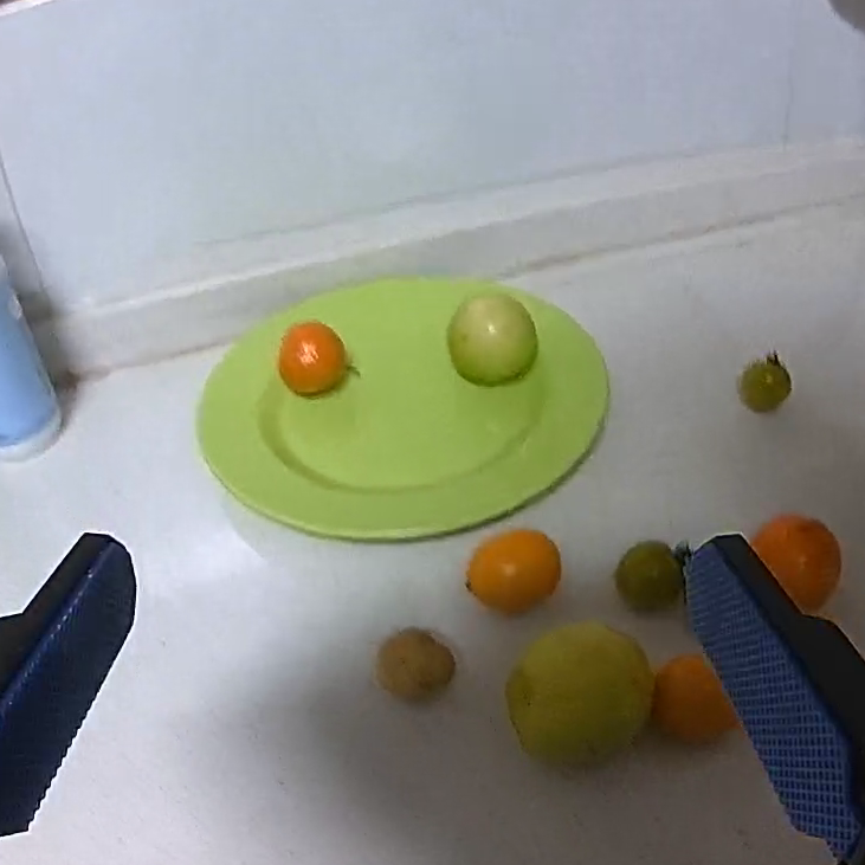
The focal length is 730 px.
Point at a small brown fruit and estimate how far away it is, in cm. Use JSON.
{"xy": [417, 662], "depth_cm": 24.0}
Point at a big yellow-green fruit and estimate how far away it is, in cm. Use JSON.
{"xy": [580, 691], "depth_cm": 20.5}
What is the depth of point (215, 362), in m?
0.46
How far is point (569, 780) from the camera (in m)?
0.21
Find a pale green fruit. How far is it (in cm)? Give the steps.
Pixel: (491, 336)
Edges: (480, 290), (504, 384)
Size in pixels = √((504 − 480)² + (384 − 290)²) = 97 px
Real size ≈ 5.2 cm
Distance = focal length × real size ÷ size in pixels = 730 × 5.2 ÷ 97 = 39.1 cm
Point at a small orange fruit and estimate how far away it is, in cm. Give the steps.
Pixel: (314, 357)
Edges: (312, 321), (312, 398)
Size in pixels = 398 − 321 = 77 px
Real size ≈ 4.2 cm
Distance = focal length × real size ÷ size in pixels = 730 × 4.2 ÷ 77 = 39.8 cm
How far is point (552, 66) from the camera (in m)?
0.46
